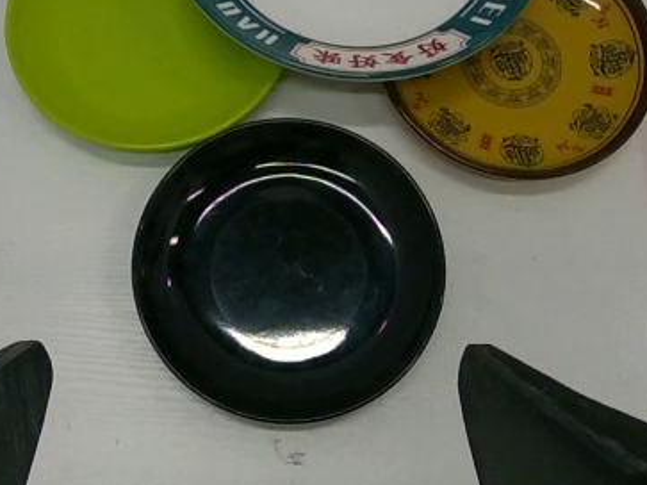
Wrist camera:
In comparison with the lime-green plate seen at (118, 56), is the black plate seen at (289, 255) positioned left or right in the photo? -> right
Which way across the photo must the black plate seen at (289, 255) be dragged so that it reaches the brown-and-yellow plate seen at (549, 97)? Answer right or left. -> right
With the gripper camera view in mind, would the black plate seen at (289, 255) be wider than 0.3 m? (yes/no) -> no
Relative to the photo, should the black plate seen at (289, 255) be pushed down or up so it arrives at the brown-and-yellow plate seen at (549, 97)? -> up
